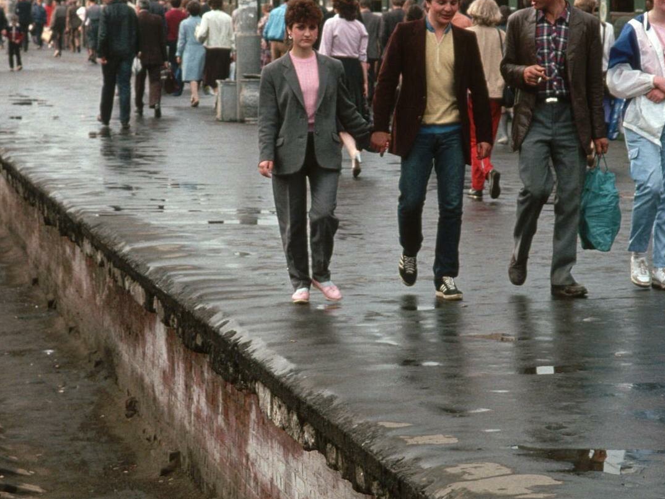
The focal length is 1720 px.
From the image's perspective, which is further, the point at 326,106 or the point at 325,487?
the point at 326,106

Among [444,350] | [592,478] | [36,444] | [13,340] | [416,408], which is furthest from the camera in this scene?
[13,340]

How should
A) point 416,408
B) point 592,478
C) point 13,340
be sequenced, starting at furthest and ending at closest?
point 13,340, point 416,408, point 592,478

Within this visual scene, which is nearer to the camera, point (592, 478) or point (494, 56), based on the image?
point (592, 478)

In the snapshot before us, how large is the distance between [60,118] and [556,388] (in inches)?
652

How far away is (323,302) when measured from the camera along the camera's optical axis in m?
9.19

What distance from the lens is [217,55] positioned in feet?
84.0

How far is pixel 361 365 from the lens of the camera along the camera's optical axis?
749cm

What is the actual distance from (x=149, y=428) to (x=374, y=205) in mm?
3978

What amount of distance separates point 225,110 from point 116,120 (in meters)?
1.49

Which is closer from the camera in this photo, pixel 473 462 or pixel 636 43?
pixel 473 462

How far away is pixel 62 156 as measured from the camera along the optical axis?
1756cm

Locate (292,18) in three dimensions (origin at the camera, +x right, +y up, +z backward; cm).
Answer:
(-20, 118, -874)

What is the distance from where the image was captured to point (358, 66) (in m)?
17.8

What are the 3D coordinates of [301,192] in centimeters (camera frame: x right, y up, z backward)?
(-16, 30, -896)

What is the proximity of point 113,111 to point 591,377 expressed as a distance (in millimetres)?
17805

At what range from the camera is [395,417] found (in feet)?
21.3

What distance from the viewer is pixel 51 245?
1449 centimetres

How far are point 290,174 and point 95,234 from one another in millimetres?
3429

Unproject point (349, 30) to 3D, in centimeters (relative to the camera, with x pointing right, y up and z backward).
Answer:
(17, 224, -1755)

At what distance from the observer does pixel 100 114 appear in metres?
21.2

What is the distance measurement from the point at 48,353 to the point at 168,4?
22083 millimetres

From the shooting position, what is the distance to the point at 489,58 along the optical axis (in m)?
14.2
